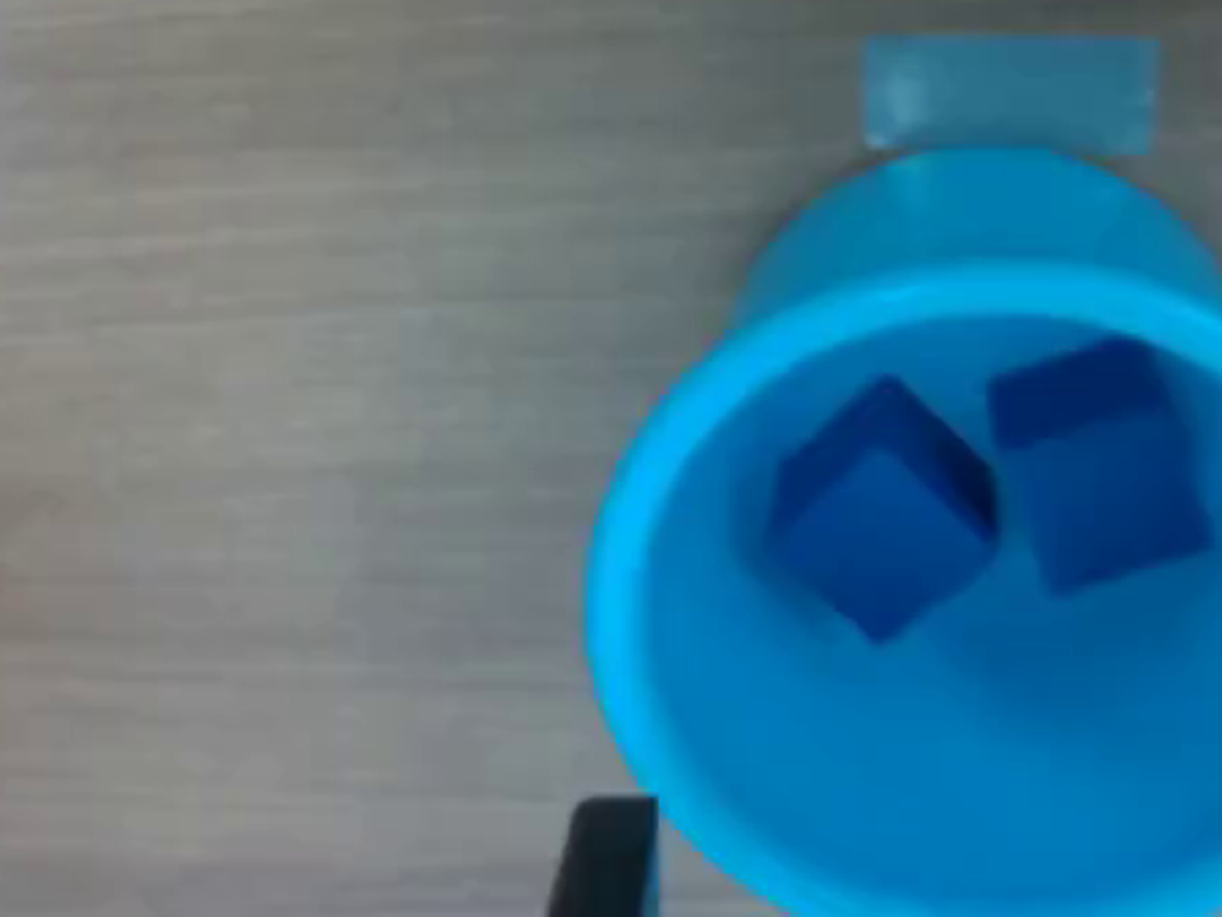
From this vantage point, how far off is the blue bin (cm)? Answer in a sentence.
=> It's about 23.8 cm away.
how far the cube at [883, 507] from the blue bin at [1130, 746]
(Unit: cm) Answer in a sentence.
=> That's roughly 4.9 cm.
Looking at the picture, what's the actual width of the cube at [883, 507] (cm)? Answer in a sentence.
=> I'd estimate 3.3 cm.
